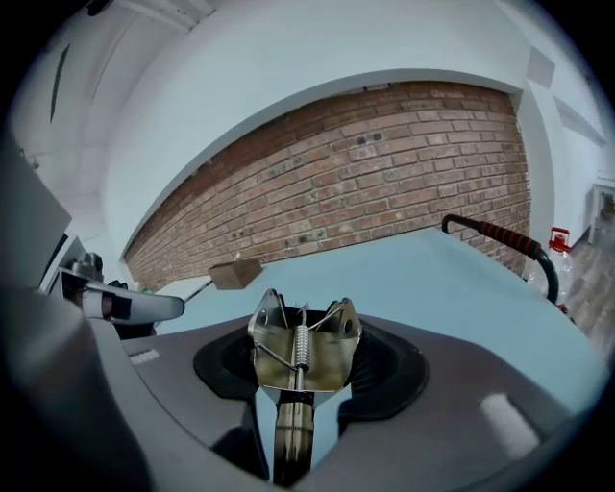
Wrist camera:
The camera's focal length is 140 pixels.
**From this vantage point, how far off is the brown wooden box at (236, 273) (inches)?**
about 21.1 inches

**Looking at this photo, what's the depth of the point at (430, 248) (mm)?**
about 393 millimeters

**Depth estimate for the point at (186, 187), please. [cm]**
about 76.1 centimeters

